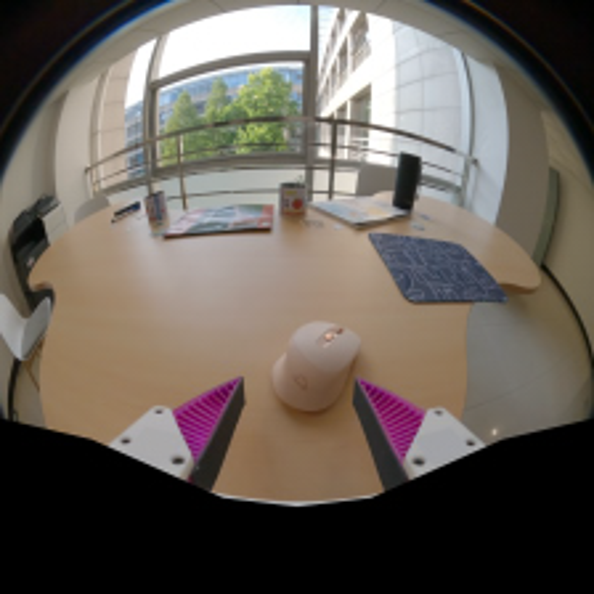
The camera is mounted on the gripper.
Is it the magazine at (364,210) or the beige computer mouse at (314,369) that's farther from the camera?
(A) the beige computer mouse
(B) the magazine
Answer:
(B) the magazine
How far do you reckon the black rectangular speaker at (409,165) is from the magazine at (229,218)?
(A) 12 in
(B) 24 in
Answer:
(B) 24 in
